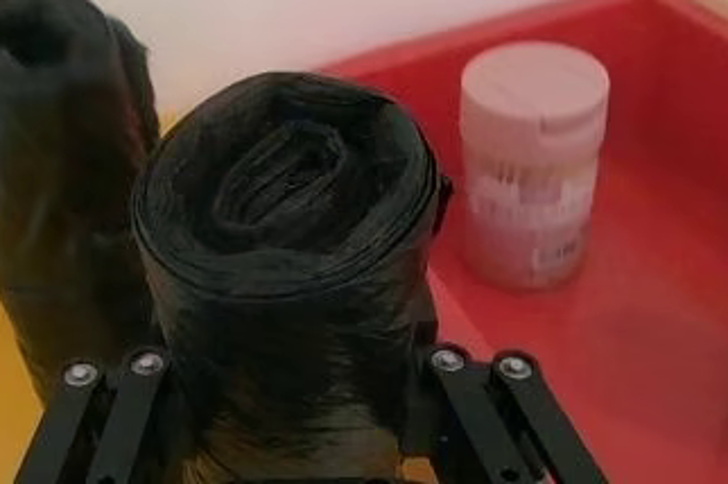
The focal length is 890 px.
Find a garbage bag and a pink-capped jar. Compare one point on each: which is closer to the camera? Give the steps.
Garbage bag: at (44, 78), depth ≈ 19.7 cm
Pink-capped jar: at (534, 98), depth ≈ 31.4 cm
Depths: 19.7 < 31.4
Closer: garbage bag
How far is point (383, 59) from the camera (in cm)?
37.8
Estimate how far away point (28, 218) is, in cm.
21.1
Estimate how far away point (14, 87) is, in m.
0.195
